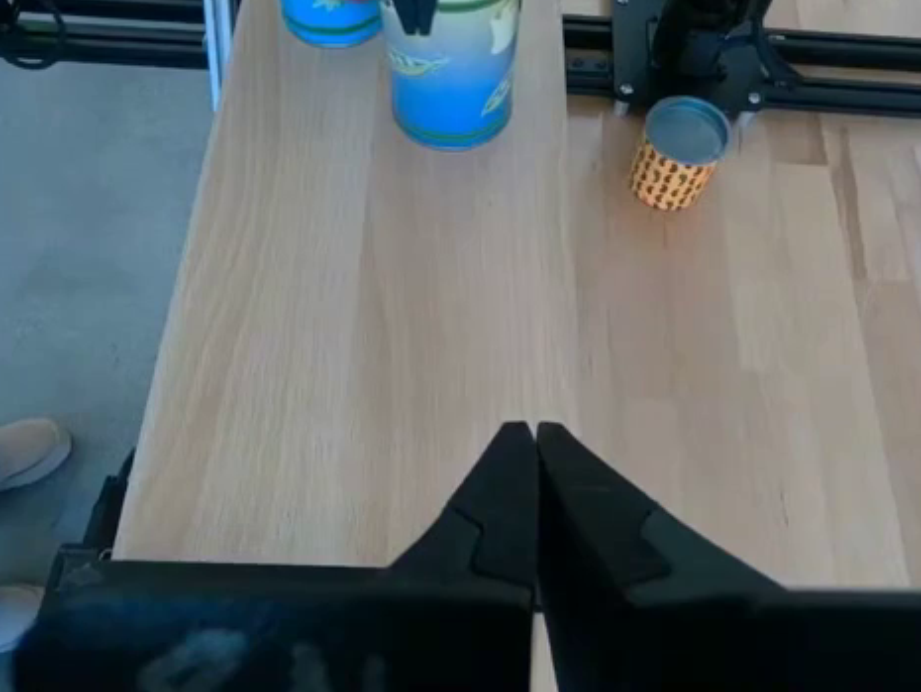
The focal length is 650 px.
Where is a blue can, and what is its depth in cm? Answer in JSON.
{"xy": [452, 64], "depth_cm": 29.6}
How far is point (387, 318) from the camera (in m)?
0.309
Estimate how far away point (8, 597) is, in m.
1.048
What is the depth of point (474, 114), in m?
0.328
